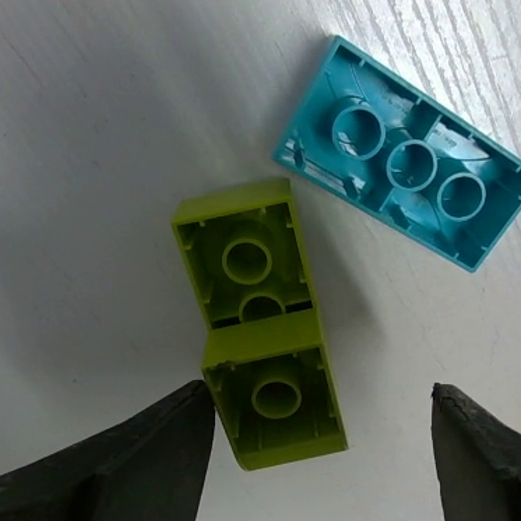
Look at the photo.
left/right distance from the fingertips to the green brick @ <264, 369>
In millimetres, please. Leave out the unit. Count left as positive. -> 15
